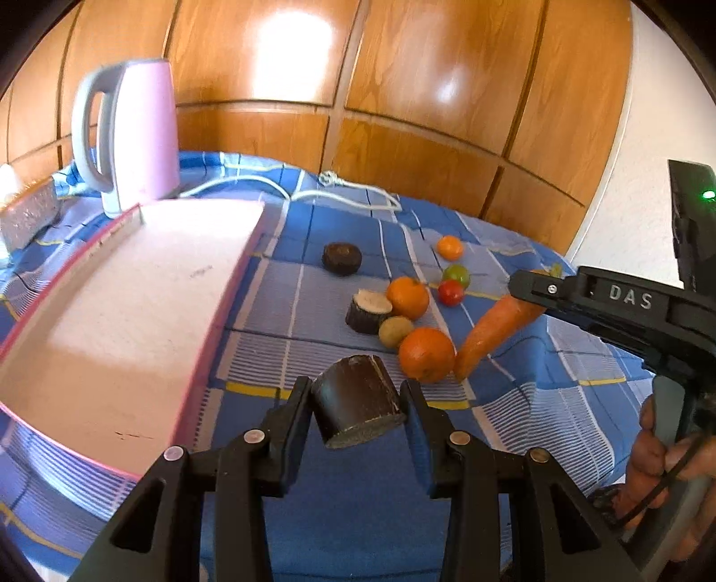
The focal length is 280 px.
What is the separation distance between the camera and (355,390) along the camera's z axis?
10.2cm

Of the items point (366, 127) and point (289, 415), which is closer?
point (289, 415)

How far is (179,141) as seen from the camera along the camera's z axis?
399 millimetres

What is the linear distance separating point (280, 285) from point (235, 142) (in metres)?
0.41

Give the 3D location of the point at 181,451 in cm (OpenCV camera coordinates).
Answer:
(-5.4, 4.4, 6.5)

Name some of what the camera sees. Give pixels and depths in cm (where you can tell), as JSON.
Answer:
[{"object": "pink kettle", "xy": [130, 134]}, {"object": "orange", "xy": [425, 354], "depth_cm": 17.1}, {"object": "kiwi-like fruit", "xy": [394, 331], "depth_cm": 19.7}, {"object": "glittery box", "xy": [27, 215]}, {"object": "pink tray", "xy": [134, 314], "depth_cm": 16.5}]

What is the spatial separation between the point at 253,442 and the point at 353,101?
550 mm

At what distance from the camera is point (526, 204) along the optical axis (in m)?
0.57

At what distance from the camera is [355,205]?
0.37 metres

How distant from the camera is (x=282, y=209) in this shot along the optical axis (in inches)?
13.22

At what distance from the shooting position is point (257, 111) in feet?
1.30

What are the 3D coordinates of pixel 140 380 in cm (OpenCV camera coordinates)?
(-13.4, 4.3, 12.9)

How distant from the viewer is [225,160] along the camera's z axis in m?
0.43

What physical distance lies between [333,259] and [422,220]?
253 mm

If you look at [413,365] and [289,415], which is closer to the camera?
[289,415]

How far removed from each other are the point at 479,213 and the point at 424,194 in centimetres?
15.7

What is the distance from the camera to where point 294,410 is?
0.09 metres

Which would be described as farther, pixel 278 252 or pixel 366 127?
pixel 366 127
